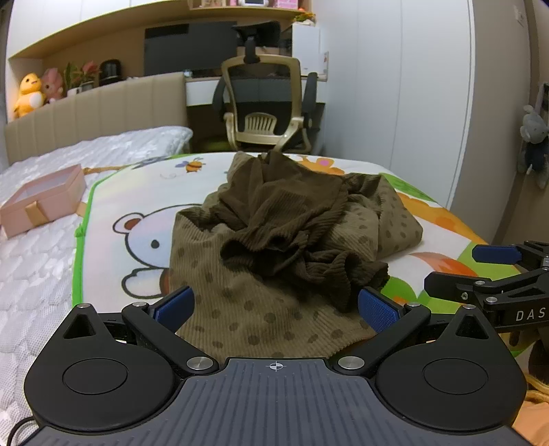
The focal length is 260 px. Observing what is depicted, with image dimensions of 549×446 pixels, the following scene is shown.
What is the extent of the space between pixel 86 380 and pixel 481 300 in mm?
184

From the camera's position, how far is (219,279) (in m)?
0.23

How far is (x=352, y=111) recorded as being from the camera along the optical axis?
133.7cm

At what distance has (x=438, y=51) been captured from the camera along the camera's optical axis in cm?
64.0

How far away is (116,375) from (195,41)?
208.4cm

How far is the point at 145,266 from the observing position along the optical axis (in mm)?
275

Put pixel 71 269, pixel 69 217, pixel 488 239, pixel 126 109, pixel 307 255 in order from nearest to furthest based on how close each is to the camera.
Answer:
pixel 307 255 < pixel 71 269 < pixel 69 217 < pixel 488 239 < pixel 126 109

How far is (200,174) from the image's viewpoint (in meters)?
0.54

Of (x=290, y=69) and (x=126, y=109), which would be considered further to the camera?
(x=126, y=109)

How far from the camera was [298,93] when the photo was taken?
47.76 inches

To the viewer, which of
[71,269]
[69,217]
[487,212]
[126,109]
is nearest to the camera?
[71,269]

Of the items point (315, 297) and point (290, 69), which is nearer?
point (315, 297)

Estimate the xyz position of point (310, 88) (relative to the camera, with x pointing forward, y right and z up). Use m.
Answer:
(1.187, 0.173, 0.717)

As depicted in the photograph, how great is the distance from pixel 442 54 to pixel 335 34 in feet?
3.09

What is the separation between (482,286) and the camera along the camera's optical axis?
11.8 cm

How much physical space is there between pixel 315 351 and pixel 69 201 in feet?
1.70

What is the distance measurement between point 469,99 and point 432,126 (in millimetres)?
216

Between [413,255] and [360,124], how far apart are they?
118.1 cm

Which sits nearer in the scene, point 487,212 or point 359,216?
point 359,216

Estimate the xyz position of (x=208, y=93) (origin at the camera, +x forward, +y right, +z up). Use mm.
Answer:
(1405, -427, 832)

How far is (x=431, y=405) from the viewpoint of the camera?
39mm

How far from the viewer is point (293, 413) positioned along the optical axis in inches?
1.71

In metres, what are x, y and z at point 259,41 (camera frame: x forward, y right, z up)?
(1.078, -0.090, 0.965)
